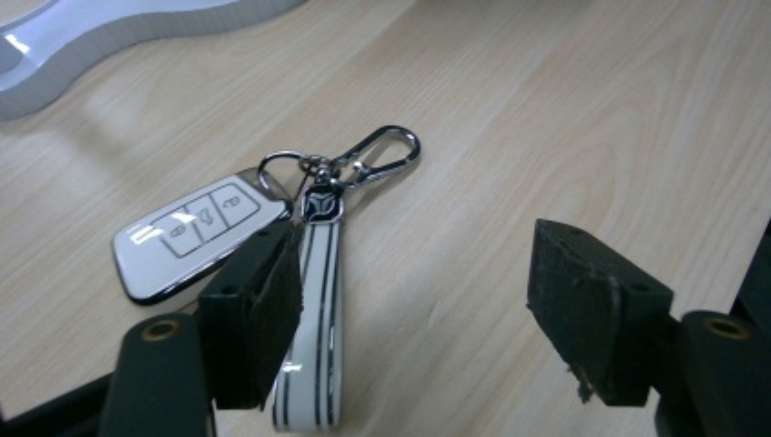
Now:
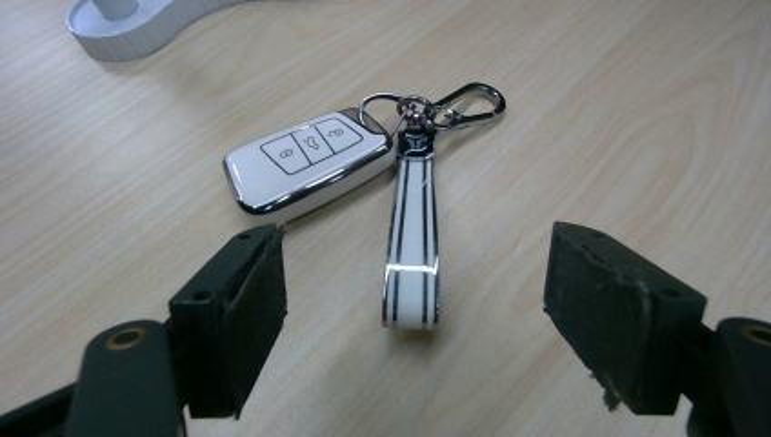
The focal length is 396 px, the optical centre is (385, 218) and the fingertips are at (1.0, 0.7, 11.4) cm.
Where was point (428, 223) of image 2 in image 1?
[326, 306]
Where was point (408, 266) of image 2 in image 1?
[300, 366]
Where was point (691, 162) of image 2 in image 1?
[613, 201]
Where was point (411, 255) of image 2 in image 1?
[304, 350]
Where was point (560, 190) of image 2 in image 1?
[478, 243]
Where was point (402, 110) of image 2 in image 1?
[305, 167]
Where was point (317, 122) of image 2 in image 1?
[212, 190]
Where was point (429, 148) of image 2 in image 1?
[336, 209]
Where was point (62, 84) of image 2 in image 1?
out of view
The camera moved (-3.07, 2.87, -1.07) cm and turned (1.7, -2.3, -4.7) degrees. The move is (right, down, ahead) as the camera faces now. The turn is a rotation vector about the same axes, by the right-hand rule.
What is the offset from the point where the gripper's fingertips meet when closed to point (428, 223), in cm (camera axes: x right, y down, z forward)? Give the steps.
In image 1: (326, 306)
Lens distortion: small
Without the rotation = (326, 306) rotated by (-1.7, 2.3, 4.7) degrees = (334, 313)
Disparity in x = 334 - 428 = -94 px
Pixels from centre = 334 - 385 = -51 px
Depth = (focal length * move right - pixels from centre * move ahead) / disparity = (396 * (-3.07) - (-51) * (-1.07)) / (-94) = (-1215.72 - 54.57) / (-94) = -1270.29 / (-94) = 13.5 cm
Right of the camera = (x - centre x) * depth / focal length = (428 - 385) * 13.5 / 396 = 1.5 cm
Down from the camera = (y - centre y) * depth / focal length = (223 - 218) * 13.5 / 396 = 0.2 cm
From the fingertips = (right, down, depth) - fingertips = (1.5, 0.2, 13.5) - (1.0, 0.7, 11.4) = (0.5, -0.5, 2.1) cm
Would closing now pinch that exact spot? no
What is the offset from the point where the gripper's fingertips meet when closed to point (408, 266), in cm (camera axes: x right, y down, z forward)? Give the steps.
In image 1: (300, 366)
Lens distortion: small
Without the rotation = (300, 366) rotated by (-1.7, 2.3, 4.7) degrees = (303, 371)
Disparity in x = 303 - 408 = -105 px
Pixels from centre = 303 - 385 = -82 px
Depth = (focal length * move right - pixels from centre * move ahead) / disparity = (396 * (-3.07) - (-82) * (-1.07)) / (-105) = (-1215.72 - 87.74) / (-105) = -1303.46 / (-105) = 12.4 cm
Right of the camera = (x - centre x) * depth / focal length = (408 - 385) * 12.4 / 396 = 0.7 cm
Down from the camera = (y - centre y) * depth / focal length = (266 - 218) * 12.4 / 396 = 1.5 cm
From the fingertips = (right, down, depth) - fingertips = (0.7, 1.5, 12.4) - (1.0, 0.7, 11.4) = (-0.3, 0.8, 1.0) cm
Would closing now pinch that exact spot? maybe
